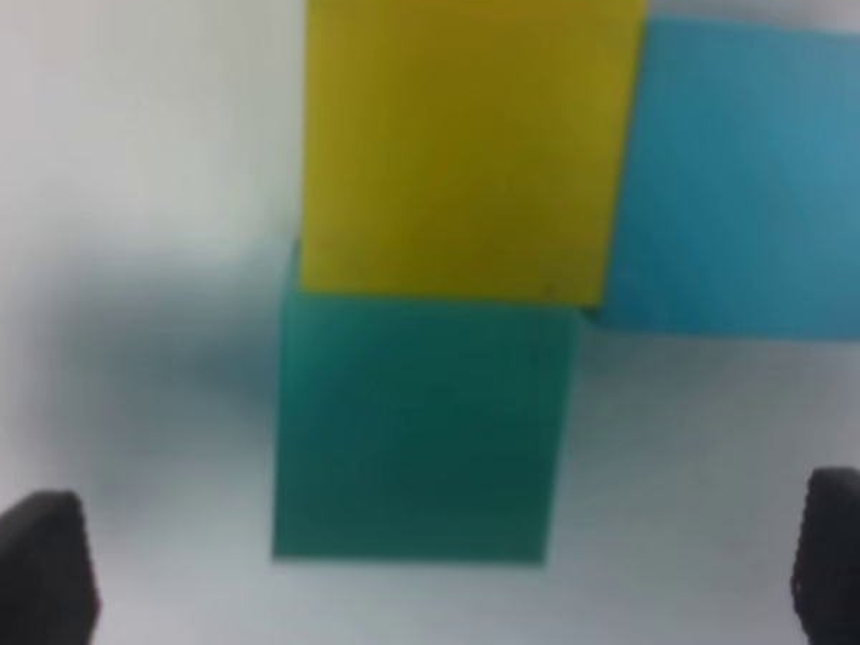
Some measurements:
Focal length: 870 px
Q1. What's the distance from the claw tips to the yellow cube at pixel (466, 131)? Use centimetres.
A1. ~5.3 centimetres.

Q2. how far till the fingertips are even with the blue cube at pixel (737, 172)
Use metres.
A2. ~0.017 metres.

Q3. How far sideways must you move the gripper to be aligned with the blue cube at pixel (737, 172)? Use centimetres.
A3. 4.3 centimetres to the right.

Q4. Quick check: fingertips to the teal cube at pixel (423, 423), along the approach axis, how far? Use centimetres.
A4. ~0.8 centimetres.

